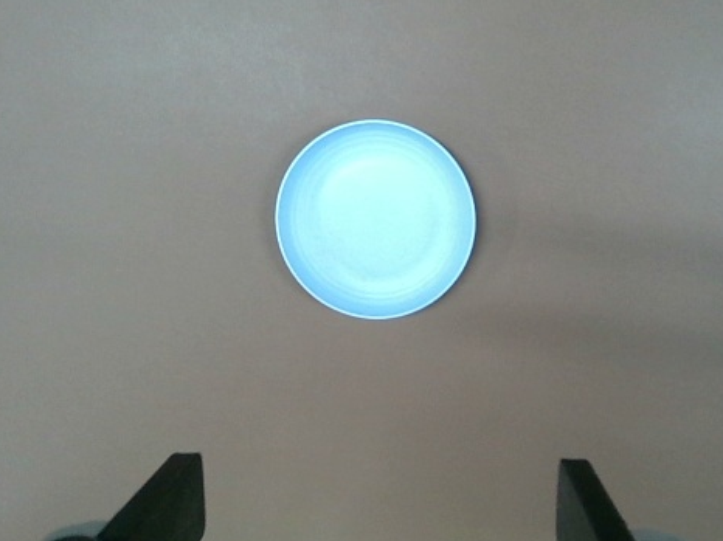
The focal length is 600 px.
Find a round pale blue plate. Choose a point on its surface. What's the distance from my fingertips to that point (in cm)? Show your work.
Where the fingertips would meet: pixel (381, 494), depth ≈ 16.4 cm
Round pale blue plate: pixel (374, 199), depth ≈ 61.4 cm
Ahead = object depth - fingertip depth = 61.4 - 16.4 = 45.0 cm
Right of the fingertips ≈ -3.5 cm
Down from the fingertips ≈ -13.1 cm
Distance = √(ahead² + right² + down²) = √(45.0² + (-3.5)² + (-13.1)²) = 47.0 cm
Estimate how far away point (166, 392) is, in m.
0.671
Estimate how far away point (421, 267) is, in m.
0.623
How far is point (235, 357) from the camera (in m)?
0.659
